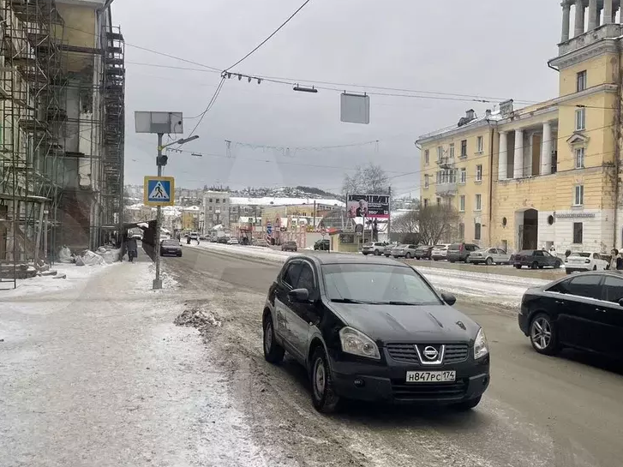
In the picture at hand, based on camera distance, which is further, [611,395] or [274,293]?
[274,293]

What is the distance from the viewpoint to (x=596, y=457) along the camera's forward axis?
5.01m

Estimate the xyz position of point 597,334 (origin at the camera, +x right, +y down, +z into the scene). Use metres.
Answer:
(3.77, 1.33, 8.23)

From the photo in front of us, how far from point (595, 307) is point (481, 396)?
10.2ft

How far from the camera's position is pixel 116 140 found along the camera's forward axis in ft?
183

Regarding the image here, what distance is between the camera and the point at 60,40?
34.4 meters

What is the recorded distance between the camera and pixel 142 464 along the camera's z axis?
184 inches

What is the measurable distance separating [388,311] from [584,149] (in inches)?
1967

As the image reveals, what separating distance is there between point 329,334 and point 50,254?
26379 millimetres

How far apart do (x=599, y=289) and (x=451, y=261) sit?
1776 inches

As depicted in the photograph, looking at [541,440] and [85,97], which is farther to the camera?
[85,97]

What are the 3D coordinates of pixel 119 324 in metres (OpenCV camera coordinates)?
(-3.58, 1.69, 11.79)

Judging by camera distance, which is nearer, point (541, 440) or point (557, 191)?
point (541, 440)

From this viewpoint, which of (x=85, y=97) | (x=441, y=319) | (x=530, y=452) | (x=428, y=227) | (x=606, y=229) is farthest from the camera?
(x=428, y=227)

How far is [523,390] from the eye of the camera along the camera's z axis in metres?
7.16

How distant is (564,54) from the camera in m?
52.5

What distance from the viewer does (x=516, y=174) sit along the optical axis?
6306cm

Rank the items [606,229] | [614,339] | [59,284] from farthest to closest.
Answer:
[606,229] > [59,284] > [614,339]

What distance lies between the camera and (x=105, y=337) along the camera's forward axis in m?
10.3

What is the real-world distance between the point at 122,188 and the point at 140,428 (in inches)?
2043

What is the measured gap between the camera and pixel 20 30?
2472cm

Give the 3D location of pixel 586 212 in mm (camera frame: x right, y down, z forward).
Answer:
(21914, -1702, 49847)

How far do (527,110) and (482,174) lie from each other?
8.39 meters
